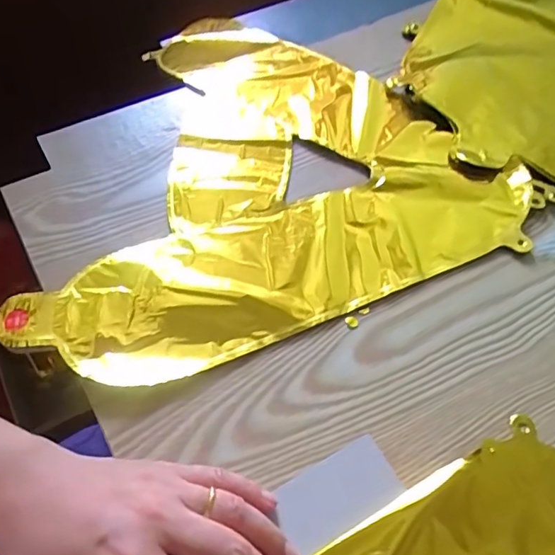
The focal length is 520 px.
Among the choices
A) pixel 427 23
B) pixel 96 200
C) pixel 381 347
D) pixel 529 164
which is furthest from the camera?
pixel 427 23

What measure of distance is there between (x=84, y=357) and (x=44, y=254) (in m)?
0.100

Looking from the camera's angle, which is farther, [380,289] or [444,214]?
[444,214]

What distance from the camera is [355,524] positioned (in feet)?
0.936

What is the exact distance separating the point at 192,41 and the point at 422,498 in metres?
0.484

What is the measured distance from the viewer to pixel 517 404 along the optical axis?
33.9cm

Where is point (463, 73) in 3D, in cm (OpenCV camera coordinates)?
(18.3, -20.2, 52.4)

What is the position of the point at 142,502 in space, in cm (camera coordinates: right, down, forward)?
(-6.3, 10.5, 23.9)

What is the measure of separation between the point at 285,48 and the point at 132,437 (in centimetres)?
40.8

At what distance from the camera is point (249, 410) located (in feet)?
1.052

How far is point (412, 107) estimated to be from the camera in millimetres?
492

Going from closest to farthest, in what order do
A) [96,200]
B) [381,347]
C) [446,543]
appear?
[446,543]
[381,347]
[96,200]

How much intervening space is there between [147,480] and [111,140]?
0.973 ft

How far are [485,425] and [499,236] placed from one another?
152 millimetres

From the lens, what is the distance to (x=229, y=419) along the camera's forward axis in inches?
12.43

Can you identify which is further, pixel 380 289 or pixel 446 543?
pixel 380 289

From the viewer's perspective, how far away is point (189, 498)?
0.832ft

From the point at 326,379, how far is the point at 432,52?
378 millimetres

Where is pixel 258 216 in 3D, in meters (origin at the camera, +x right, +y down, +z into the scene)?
(-0.015, -0.048, 0.406)

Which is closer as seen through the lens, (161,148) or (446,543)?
(446,543)

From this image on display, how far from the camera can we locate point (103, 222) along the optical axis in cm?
38.9

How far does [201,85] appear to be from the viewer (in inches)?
19.44

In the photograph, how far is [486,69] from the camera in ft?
1.741
